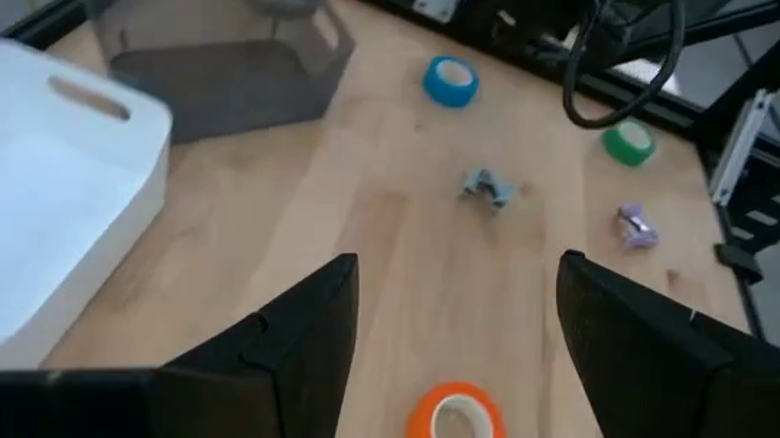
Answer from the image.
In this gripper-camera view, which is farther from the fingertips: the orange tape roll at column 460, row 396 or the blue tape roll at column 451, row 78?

The blue tape roll

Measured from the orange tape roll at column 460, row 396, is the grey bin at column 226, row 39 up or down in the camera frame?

Up

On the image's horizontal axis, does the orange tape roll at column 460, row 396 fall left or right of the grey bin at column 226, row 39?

Right

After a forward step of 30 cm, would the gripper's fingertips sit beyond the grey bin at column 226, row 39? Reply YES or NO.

NO

